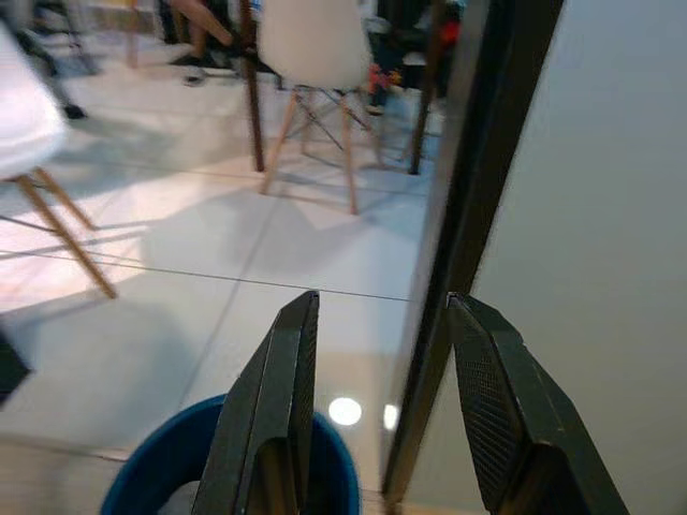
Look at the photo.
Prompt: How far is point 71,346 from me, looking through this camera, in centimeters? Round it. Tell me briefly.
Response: The distance between the lens and point 71,346 is 97 cm.

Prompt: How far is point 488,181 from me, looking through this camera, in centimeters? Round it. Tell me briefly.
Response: The distance between the lens and point 488,181 is 30 cm.

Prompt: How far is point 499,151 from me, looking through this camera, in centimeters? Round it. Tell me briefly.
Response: The distance between the lens and point 499,151 is 28 cm.

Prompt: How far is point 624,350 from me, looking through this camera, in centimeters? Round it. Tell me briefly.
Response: The distance between the lens and point 624,350 is 38 cm.

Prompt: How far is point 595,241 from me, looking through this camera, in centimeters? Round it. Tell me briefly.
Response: The distance between the lens and point 595,241 is 31 cm.

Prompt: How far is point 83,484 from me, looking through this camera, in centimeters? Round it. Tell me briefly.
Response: The distance between the lens and point 83,484 is 80 cm.

